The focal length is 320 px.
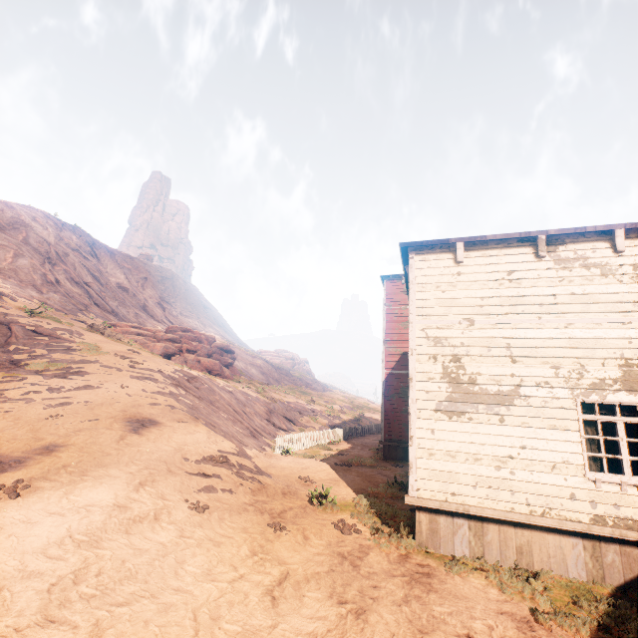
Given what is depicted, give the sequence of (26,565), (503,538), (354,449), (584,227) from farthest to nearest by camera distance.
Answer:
(354,449), (584,227), (503,538), (26,565)

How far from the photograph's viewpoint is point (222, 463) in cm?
1012

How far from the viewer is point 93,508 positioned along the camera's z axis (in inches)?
244

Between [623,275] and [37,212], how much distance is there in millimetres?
52367

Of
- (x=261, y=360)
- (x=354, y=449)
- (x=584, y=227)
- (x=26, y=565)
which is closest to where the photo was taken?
(x=26, y=565)

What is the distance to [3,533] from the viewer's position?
5.21m

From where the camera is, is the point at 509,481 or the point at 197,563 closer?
the point at 197,563

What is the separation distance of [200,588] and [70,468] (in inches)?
199

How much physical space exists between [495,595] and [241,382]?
2940 centimetres

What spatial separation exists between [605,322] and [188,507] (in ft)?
32.7

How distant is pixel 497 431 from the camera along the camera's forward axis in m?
6.91

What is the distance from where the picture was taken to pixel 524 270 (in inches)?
299

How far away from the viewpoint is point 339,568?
19.2 ft

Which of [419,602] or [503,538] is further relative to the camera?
[503,538]

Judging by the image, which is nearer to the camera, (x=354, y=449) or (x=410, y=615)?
(x=410, y=615)

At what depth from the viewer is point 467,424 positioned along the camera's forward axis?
23.4ft

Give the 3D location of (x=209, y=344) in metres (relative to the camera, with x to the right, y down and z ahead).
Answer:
(-12.37, 2.88, 36.16)

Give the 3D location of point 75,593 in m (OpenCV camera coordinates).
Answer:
(-3.22, 3.63, 4.21)

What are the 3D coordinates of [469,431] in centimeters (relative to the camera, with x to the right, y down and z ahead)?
(333, 249, 707)

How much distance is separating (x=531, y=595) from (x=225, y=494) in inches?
268

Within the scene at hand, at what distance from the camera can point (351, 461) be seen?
16.8m

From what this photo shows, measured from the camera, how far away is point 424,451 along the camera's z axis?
7.25 metres

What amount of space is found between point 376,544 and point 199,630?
13.6ft
